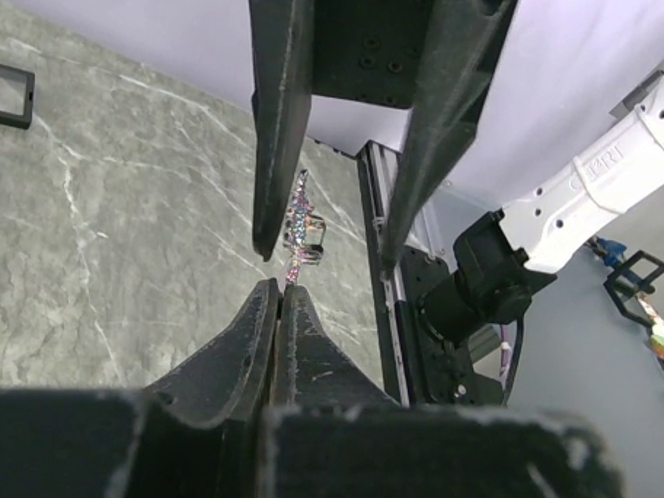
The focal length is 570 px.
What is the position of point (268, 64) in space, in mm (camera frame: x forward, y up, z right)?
(154, 50, -17)

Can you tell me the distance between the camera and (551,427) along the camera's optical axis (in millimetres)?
34

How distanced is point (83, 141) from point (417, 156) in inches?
17.49

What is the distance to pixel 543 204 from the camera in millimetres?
501

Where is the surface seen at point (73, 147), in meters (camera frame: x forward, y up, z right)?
(0.500, 0.091, -0.233)

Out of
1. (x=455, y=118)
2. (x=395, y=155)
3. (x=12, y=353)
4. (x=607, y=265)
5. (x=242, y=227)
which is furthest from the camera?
(x=607, y=265)

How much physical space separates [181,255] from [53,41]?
281mm

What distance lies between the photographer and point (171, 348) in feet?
1.433

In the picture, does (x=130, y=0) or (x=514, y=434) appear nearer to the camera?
(x=514, y=434)

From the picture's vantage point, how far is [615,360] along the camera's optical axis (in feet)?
2.661

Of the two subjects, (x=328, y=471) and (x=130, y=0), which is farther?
(x=130, y=0)

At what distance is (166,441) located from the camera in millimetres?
42

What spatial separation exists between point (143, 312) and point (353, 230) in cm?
28.7

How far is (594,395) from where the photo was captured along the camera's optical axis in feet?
2.393

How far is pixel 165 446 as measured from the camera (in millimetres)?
42

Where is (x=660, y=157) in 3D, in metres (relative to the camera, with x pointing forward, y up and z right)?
(0.438, 0.069, 0.249)

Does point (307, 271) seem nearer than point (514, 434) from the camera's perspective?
No

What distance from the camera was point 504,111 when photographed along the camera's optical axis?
2.599 ft

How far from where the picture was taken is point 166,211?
20.38 inches

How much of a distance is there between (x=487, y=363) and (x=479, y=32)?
53.8cm

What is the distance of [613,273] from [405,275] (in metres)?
0.489

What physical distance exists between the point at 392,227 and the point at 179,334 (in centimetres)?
33.1

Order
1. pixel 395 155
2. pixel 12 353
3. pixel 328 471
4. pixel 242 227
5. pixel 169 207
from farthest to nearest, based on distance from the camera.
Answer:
pixel 395 155 > pixel 242 227 > pixel 169 207 > pixel 12 353 > pixel 328 471
